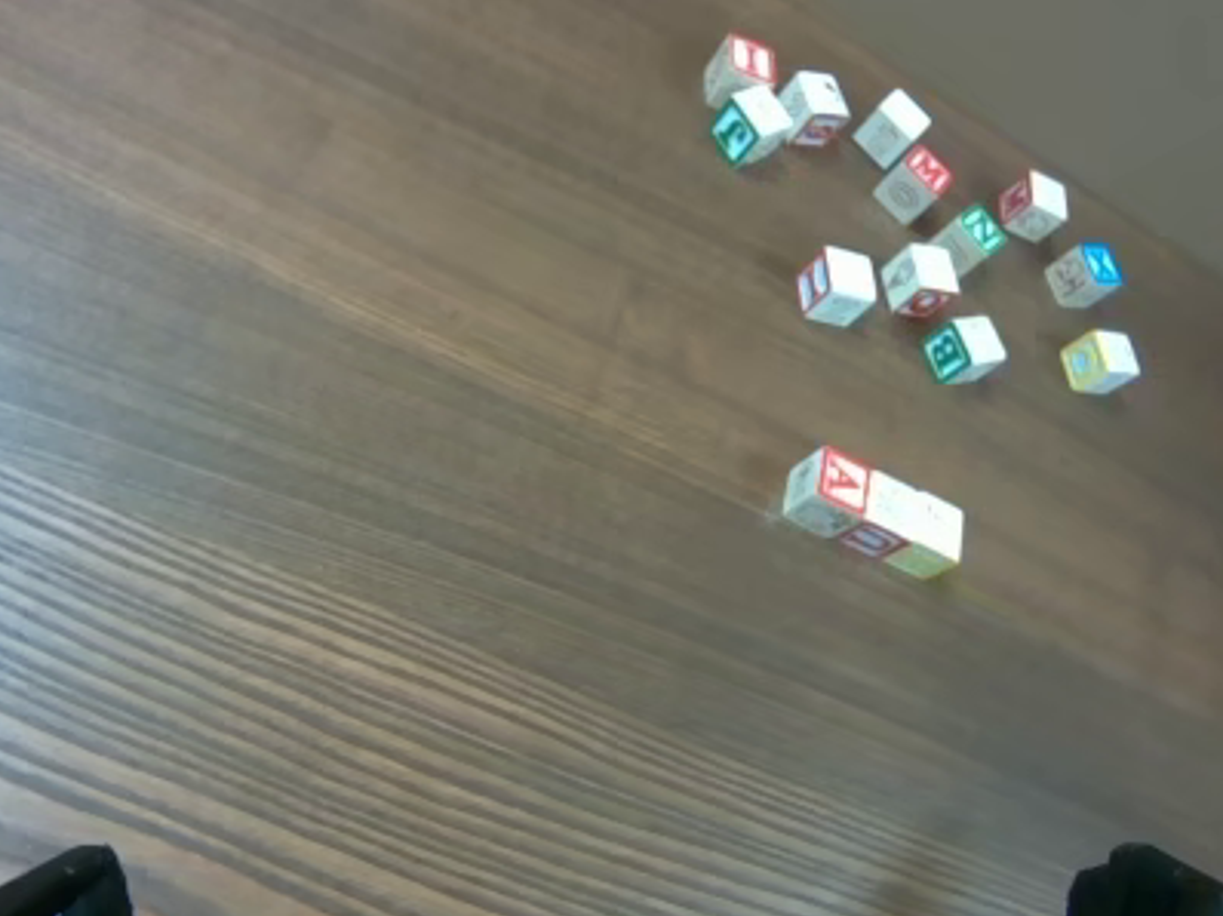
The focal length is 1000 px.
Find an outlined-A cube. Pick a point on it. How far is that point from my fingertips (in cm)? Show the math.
Where the fingertips would meet: at (608, 898), depth ≈ 9.5 cm
Outlined-A cube: at (812, 96), depth ≈ 59.0 cm
Forward = object depth − fingertip depth = 59.0 − 9.5 = 49.5 cm
Right of the fingertips ≈ 11.6 cm
Down from the fingertips ≈ -30.0 cm
Total distance = √(forward² + right² + down²) = √(49.5² + 11.6² + (-30.0)²) = 59.0 cm
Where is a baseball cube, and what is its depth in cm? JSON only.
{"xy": [1098, 361], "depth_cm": 62.9}
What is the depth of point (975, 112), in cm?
71.0
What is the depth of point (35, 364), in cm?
37.8
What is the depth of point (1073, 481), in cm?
61.3
